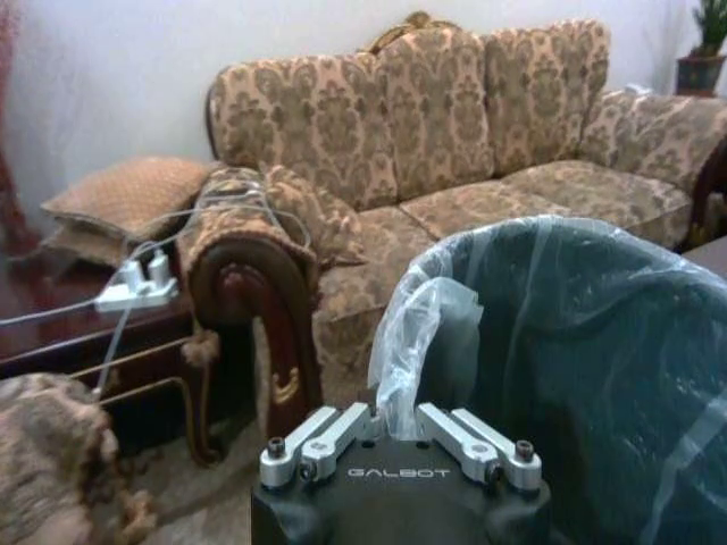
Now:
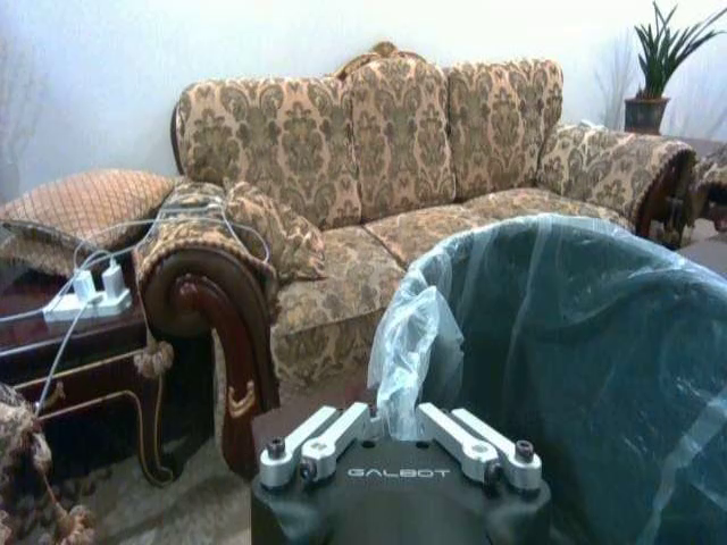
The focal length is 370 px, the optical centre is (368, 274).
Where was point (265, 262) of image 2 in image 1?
[306, 249]
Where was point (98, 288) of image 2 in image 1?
[146, 279]
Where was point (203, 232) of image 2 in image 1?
[246, 220]
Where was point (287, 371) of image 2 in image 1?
[330, 358]
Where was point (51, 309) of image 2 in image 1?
[102, 299]
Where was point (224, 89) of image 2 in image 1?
[258, 71]
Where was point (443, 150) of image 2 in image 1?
[480, 124]
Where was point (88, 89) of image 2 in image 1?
[125, 77]
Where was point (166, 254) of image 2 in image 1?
[211, 245]
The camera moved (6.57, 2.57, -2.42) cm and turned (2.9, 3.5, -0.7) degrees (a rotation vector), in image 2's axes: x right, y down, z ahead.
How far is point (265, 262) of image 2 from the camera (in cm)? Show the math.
Same point in image 1: (306, 249)
Lens distortion: small
With the camera's turn undone = (306, 249) rotated by (-2.9, -3.5, 0.7) degrees = (283, 267)
Shift in x = 283 − 265 = 18 px
Pixels from centre = 283 − 368 = -85 px
Depth = (focal length × move right − pixels from centre × move ahead) / shift = (370 × 6.57 − (-85) × (-2.42)) / 18 = (2430.9 − 205.7) / 18 = 2225.2 / 18 = 123.6 cm
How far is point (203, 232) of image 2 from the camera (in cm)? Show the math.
Same point in image 1: (246, 220)
Lens distortion: small, but non-square pixels can throw off triangulation
Estimated depth ≈ 110.1 cm
